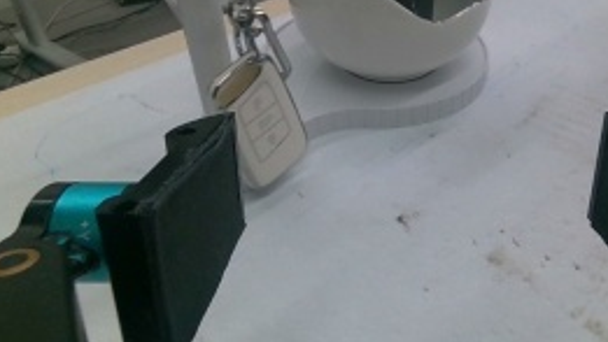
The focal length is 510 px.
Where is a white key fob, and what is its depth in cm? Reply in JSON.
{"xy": [250, 94], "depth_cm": 26.0}
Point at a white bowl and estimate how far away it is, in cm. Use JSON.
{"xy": [392, 45], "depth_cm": 30.3}
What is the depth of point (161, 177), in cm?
7.7
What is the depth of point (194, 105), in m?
0.350
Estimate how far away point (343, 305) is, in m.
0.227
